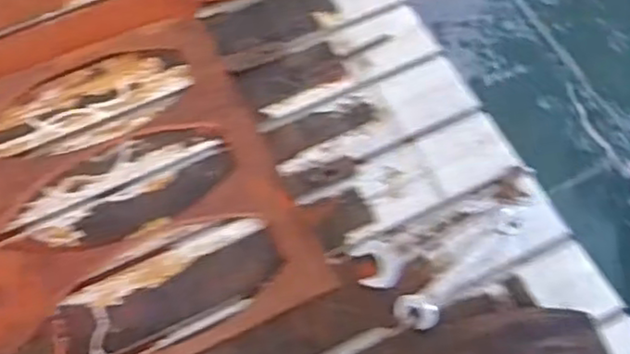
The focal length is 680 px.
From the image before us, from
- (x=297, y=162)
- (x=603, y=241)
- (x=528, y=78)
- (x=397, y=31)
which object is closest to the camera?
(x=297, y=162)

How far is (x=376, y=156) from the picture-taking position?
0.895 metres

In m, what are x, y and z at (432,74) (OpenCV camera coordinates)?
(0.155, -0.136, 0.911)

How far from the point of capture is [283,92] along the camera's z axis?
93.4 cm

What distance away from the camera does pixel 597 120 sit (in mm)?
1800

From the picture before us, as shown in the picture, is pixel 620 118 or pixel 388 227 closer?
pixel 388 227

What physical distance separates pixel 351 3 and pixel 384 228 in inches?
14.45

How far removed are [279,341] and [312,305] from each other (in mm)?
56

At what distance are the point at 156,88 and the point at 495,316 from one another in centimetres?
51.6

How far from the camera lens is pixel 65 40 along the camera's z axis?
0.928 m

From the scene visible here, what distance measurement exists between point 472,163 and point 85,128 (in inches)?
19.83

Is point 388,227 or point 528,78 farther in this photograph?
point 528,78

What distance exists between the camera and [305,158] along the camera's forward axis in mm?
869

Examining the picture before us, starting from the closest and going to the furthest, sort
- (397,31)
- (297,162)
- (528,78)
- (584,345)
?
(584,345) → (297,162) → (397,31) → (528,78)

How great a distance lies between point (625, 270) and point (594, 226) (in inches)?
4.68

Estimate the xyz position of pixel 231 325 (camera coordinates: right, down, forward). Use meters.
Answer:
(-0.096, 0.171, 0.777)

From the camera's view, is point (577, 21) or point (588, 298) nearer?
point (588, 298)

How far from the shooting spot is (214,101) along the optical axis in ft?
2.920

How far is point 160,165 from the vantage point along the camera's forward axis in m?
0.867

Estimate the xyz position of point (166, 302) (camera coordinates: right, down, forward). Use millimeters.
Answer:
(-176, 149, 799)

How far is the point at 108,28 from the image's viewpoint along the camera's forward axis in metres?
0.937

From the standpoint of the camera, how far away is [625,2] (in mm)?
1939

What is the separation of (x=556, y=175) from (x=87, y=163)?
125.3 centimetres
